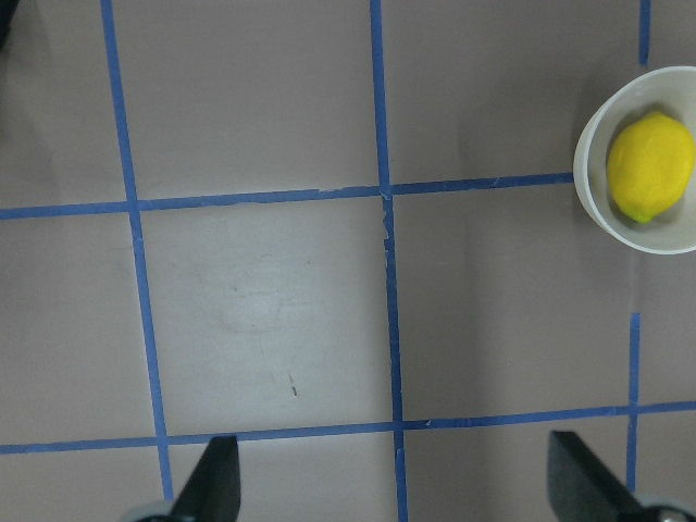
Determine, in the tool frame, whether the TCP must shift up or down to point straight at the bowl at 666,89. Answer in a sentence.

In the end effector's frame, pointing straight at the bowl at 666,89 requires the gripper to move up.

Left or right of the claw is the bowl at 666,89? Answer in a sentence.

The lateral correction needed for the bowl at 666,89 is to the right.

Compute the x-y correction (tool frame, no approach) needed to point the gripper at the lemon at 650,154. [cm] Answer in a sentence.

In the plane normal to the approach direction, the tool must move to align with the lemon at 650,154 by 23.4 cm to the right and 11.7 cm up.

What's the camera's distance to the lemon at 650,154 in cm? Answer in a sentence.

In this image, the depth of the lemon at 650,154 is roughly 41.8 cm.

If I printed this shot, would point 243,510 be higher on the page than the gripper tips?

No.

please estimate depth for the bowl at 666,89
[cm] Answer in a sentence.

The distance between the camera and the bowl at 666,89 comes out to 42.9 cm.

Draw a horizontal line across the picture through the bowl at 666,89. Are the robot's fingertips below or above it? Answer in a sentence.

In the picture, the robot's fingertips are below the bowl at 666,89.

